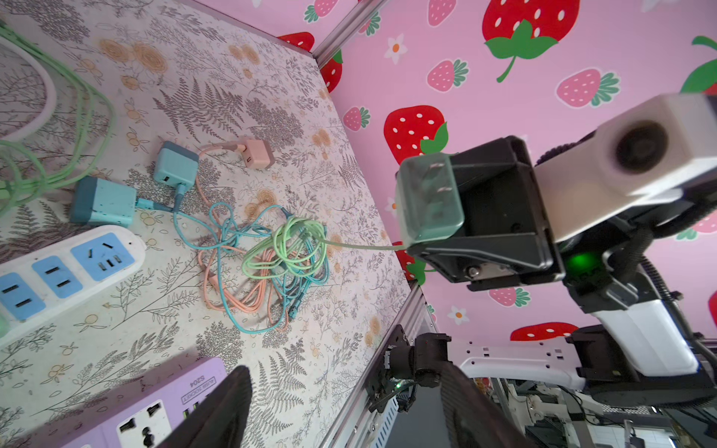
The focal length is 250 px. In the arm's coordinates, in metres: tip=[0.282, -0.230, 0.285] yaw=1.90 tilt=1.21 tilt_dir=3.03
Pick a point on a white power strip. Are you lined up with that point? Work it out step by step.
White power strip: pixel (65, 267)
Spot straight below the gripper: (153, 386)
Gap right in the image ≈ -0.096 m
Gap up in the image ≈ 0.083 m
Image right, in the arm's axes = (cos(yaw), sin(yaw)) = (cos(1.90), sin(1.90)) = (-0.323, 0.946)
Image up, in the arm's axes = (-sin(yaw), cos(yaw)) = (-0.946, -0.323)
Move = gap right · image right + gap up · image up = -0.096 · (-0.323, 0.946) + 0.083 · (-0.946, -0.323) = (-0.048, -0.118) m
New position = tip + move = (0.282, -0.230) + (-0.048, -0.118) = (0.234, -0.348) m
Length of the move = √((-0.048)² + (-0.118)²) = 0.127 m
Lined up (within 0.02 m)? 0.127 ≥ 0.02, so no
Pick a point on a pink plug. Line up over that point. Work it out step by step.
Pink plug: pixel (256, 153)
Spot straight below the gripper: (153, 386)
Gap right in the image ≈ 0.035 m
Gap up in the image ≈ 0.312 m
Image right, in the arm's axes = (cos(yaw), sin(yaw)) = (cos(1.90), sin(1.90)) = (-0.323, 0.946)
Image up, in the arm's axes = (-sin(yaw), cos(yaw)) = (-0.946, -0.323)
Move = gap right · image right + gap up · image up = 0.035 · (-0.323, 0.946) + 0.312 · (-0.946, -0.323) = (-0.306, -0.068) m
New position = tip + move = (0.282, -0.230) + (-0.306, -0.068) = (-0.024, -0.298) m
Length of the move = √((-0.306)² + (-0.068)²) = 0.313 m
Already lined up (within 0.02 m)? 0.313 ≥ 0.02, so no
